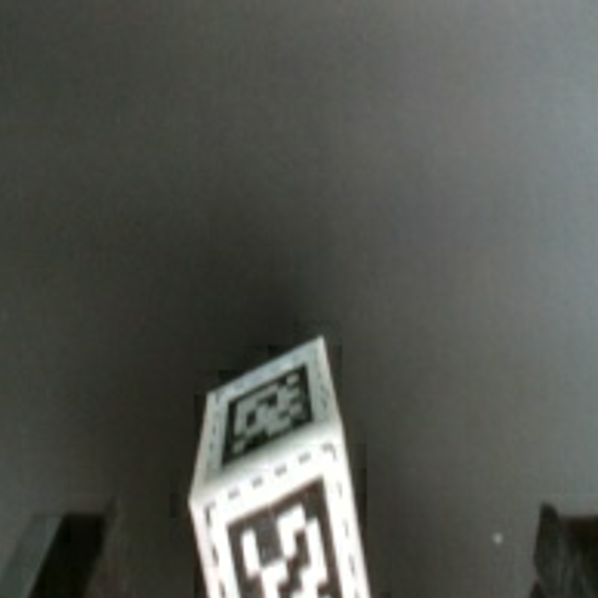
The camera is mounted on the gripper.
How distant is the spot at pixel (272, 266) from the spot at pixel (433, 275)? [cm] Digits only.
4.0

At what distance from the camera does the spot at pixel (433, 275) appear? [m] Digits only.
0.121

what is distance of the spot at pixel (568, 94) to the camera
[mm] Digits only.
117

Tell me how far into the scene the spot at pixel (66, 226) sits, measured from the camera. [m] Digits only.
0.114

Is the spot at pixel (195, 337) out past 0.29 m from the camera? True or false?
False

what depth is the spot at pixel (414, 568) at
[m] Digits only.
0.132

